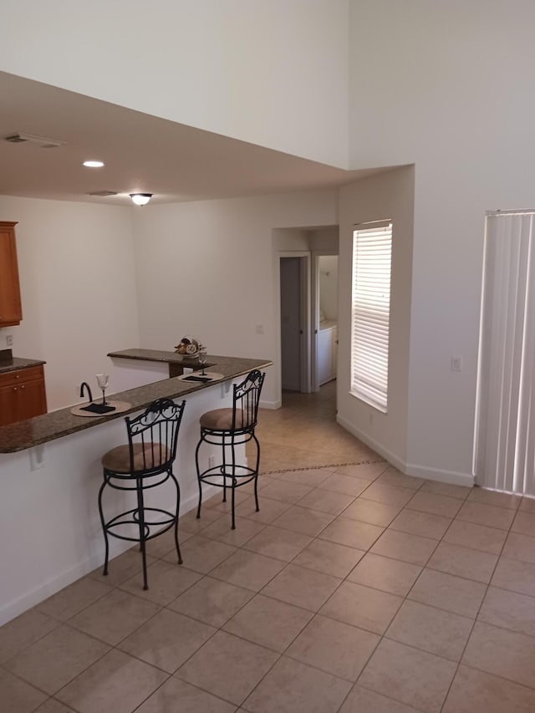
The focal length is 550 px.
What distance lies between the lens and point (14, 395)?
5.86 meters

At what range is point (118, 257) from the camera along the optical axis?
775 centimetres

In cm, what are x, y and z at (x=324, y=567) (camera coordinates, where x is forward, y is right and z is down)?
(357, 37, 138)

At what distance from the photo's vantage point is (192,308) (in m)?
7.68

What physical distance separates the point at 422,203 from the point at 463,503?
2.52 meters

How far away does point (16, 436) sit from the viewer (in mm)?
3012

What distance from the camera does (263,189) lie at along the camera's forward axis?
240 inches

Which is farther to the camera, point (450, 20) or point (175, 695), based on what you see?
point (450, 20)

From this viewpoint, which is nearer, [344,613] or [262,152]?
[344,613]

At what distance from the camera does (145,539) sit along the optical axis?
133 inches

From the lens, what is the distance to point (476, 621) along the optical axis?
3.03 m

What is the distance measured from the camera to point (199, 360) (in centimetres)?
509

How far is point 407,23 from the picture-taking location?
176 inches

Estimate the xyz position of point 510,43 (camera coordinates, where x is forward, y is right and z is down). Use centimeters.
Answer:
(410, 182, -235)

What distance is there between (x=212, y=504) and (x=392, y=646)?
2058 mm

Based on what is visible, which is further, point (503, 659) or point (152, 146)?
point (152, 146)

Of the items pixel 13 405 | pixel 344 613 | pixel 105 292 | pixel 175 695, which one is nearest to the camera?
pixel 175 695

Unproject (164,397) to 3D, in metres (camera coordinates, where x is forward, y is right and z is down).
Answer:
(3.80, -0.72, 0.28)

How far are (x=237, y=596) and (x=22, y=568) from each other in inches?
49.6

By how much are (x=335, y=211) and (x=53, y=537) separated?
465 cm

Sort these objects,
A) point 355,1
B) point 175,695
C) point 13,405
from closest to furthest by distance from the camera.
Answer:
point 175,695 → point 355,1 → point 13,405

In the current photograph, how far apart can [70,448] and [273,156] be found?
255 cm

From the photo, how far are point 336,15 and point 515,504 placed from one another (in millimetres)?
4302
